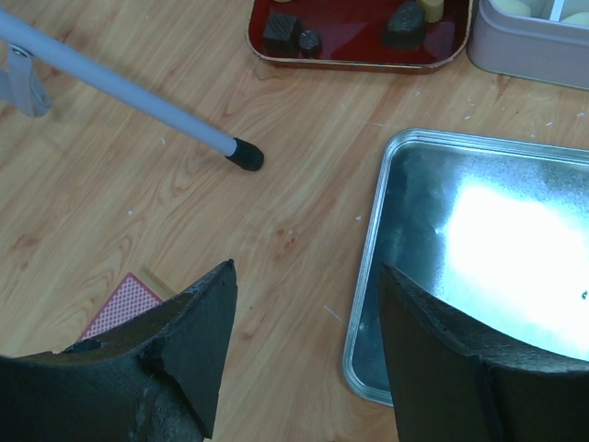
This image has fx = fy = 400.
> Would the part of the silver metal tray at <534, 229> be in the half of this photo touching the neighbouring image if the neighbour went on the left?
no
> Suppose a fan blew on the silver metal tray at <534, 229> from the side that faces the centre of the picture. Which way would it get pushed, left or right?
right
